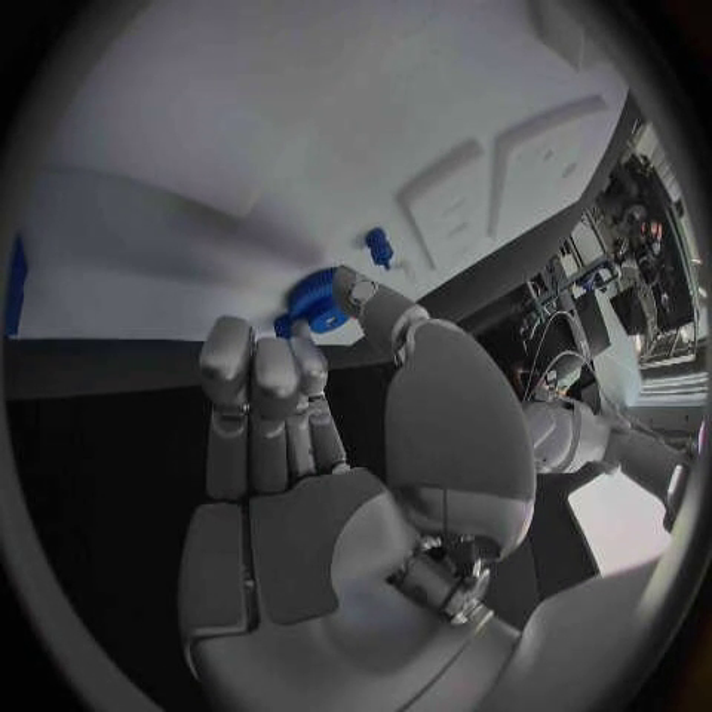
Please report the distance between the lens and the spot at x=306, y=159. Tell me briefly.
Roughly 6.2cm.

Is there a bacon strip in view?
no

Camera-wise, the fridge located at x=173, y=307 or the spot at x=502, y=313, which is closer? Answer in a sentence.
The camera can't see the fridge from here.

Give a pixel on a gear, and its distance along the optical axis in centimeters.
x=312, y=301, 13.9cm

